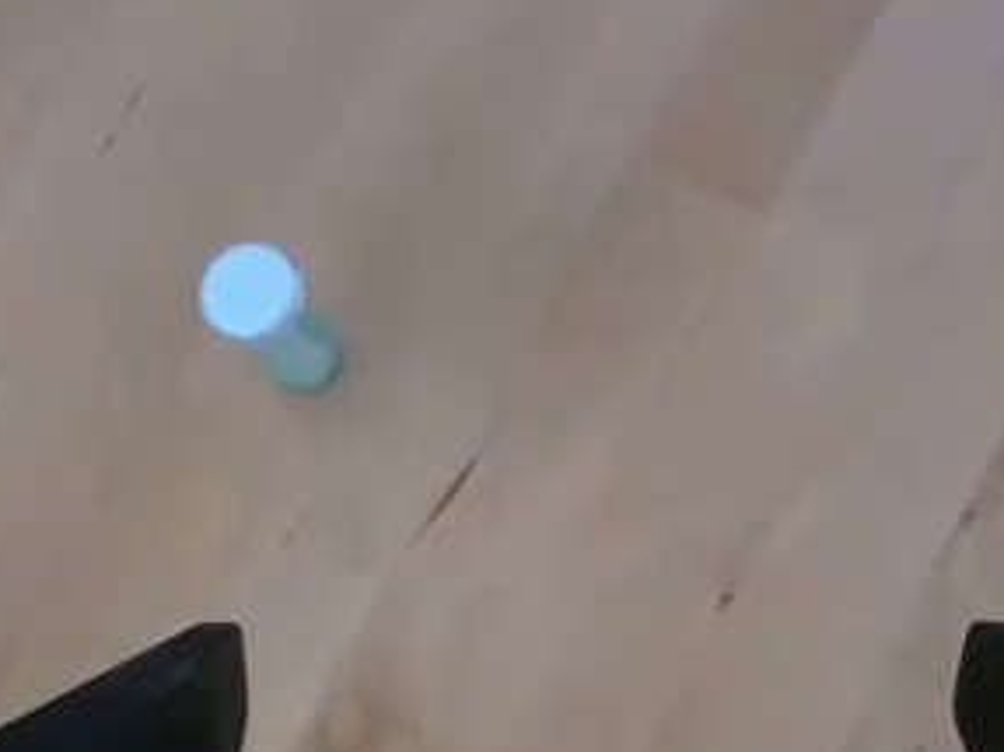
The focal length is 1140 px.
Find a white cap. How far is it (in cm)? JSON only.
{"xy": [253, 281], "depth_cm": 30.7}
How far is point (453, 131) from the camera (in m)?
0.376
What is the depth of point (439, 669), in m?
0.345
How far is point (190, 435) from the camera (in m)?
0.366
